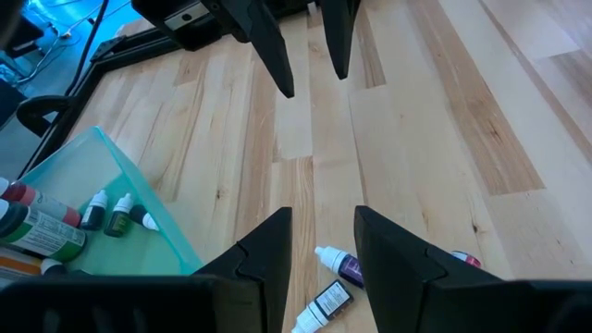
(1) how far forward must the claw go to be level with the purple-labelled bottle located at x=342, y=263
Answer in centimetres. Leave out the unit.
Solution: 8.5
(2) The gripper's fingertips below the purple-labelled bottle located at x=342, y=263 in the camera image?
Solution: no
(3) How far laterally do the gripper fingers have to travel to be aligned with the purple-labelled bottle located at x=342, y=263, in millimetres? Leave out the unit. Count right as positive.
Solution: 22
